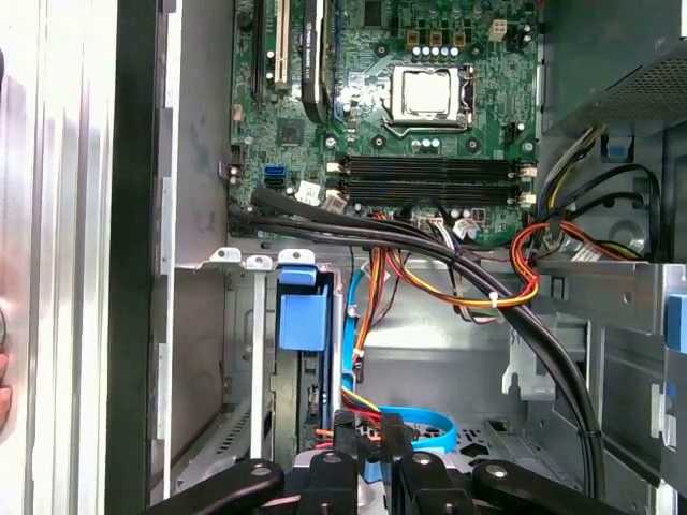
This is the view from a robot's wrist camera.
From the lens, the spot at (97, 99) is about 37 centimetres away.
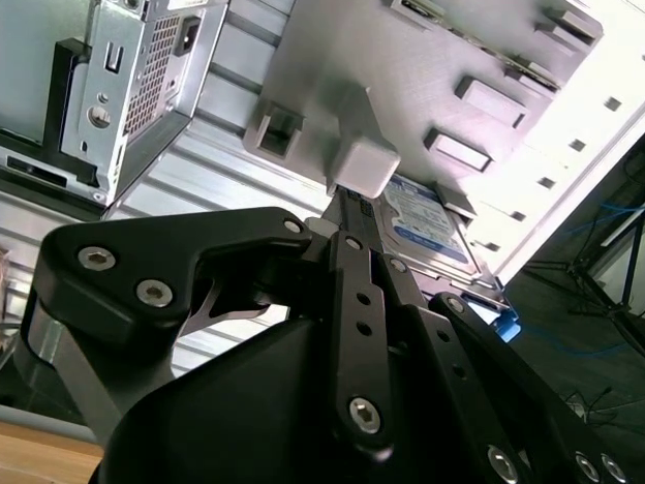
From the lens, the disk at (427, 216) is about 31 centimetres away.
